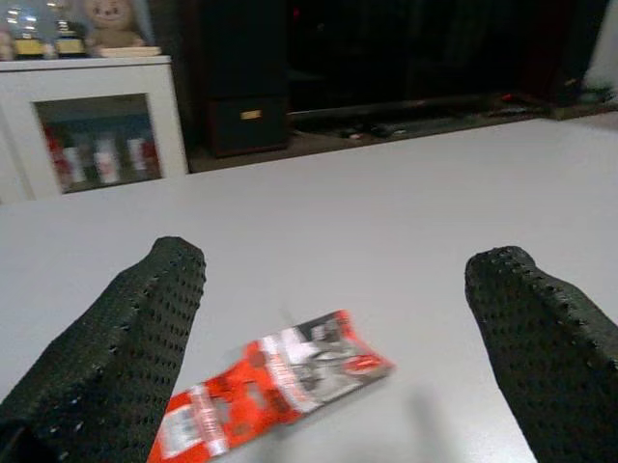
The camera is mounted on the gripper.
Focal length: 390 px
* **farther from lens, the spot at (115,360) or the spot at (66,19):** spot at (66,19)
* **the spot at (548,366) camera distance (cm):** 7
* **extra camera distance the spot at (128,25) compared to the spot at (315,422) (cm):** 86
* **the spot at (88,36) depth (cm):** 107
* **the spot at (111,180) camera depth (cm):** 101
